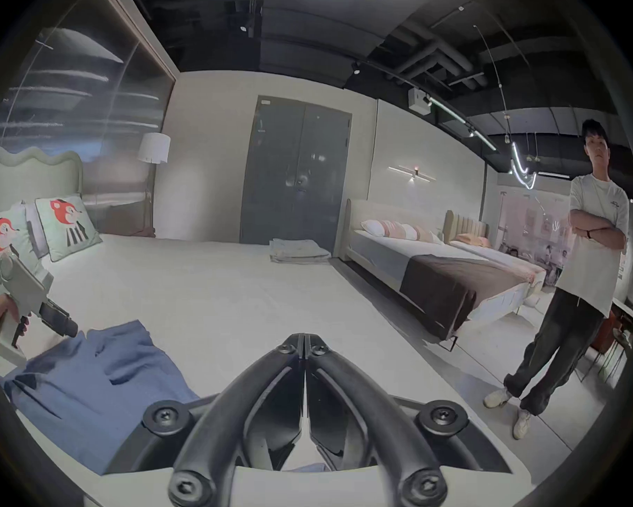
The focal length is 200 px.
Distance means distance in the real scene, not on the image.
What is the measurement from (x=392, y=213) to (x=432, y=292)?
189.9 centimetres

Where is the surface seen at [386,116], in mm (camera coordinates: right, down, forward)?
(1212, -2294, 2697)

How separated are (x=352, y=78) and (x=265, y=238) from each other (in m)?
3.003

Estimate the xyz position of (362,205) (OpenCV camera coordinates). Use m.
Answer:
(0.689, -0.712, 2.826)

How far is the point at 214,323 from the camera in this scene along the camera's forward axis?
1.372 ft

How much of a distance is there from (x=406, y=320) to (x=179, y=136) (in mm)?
3511

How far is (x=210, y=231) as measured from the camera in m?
2.513

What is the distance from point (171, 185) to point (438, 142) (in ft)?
15.661

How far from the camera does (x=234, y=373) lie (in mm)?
298

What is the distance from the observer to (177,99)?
180.5 centimetres

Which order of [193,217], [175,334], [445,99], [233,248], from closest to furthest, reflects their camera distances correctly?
[175,334] < [233,248] < [193,217] < [445,99]

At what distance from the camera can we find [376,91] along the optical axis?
2.551m

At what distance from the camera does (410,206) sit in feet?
10.691

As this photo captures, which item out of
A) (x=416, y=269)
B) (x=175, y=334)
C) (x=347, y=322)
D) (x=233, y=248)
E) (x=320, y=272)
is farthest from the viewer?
(x=416, y=269)

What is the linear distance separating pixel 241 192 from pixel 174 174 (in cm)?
105.1

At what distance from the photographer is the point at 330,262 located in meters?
2.955

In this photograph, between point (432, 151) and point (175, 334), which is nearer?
point (175, 334)

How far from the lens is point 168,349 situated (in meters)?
0.296

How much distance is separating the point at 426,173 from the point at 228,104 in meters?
3.541

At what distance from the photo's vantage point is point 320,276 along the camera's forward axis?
840 millimetres

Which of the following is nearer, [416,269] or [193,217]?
[416,269]

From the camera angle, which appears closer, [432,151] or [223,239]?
[223,239]

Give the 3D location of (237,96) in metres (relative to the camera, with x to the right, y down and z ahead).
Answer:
(-1.110, -2.229, 2.071)
